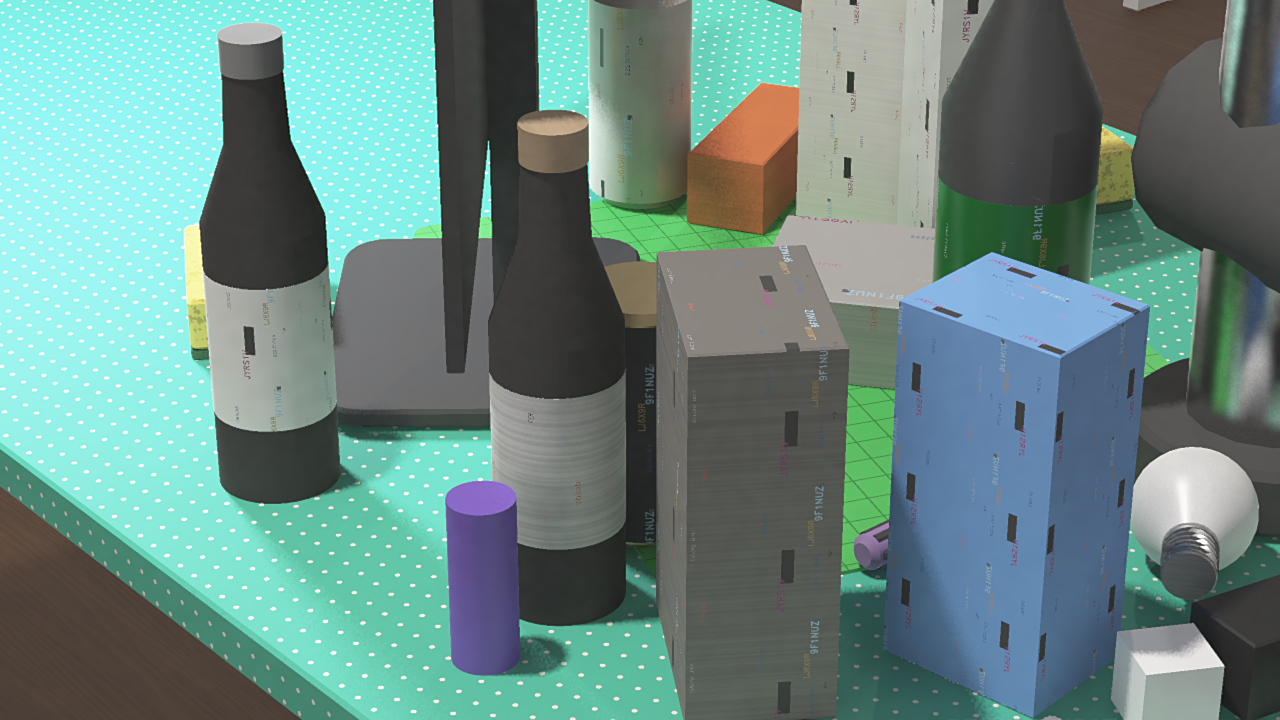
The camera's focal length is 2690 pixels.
Q: distance camera the box seen at (749,482)
Use cm. Say it as you would aloud.
A: one hundred nine centimetres
Q: Determine whether the surface at (825,649) or the block seen at (747,163) is closer to the camera.
A: the surface at (825,649)
Q: Depth estimate for the bottle seen at (267,288), please. Use cm. Say it as you would aloud.
A: one hundred twenty-six centimetres
Q: From the camera, how far is the cylinder seen at (483,577), in cm? Say it as you would aloud.
A: one hundred fifteen centimetres
Q: Does the camera see the surface at (224,289) at a greater distance than the surface at (25,92)? True or false?
A: false
